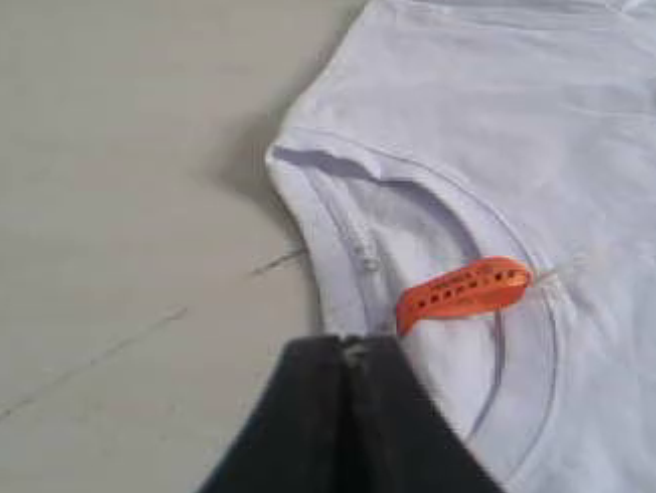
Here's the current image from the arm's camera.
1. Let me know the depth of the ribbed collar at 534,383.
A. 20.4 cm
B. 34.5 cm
B
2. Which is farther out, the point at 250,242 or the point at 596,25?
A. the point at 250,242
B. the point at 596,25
B
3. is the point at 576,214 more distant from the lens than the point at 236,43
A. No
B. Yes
A
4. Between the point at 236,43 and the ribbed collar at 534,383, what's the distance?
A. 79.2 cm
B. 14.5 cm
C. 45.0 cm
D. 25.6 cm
D
